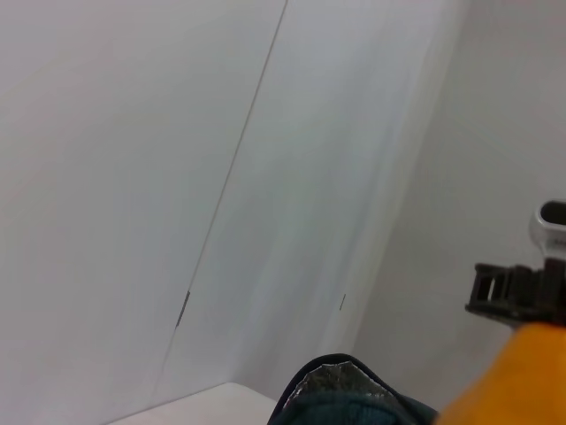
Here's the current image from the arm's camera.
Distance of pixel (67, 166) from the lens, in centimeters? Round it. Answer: 41 centimeters, roughly.
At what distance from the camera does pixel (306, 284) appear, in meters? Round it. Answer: About 1.00 meters.
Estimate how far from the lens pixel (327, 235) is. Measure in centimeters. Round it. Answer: Pixel (327, 235) sits about 103 centimeters away.
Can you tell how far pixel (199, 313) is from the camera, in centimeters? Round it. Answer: Depth: 66 centimeters.
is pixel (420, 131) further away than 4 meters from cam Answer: no
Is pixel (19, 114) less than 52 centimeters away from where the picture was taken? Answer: yes
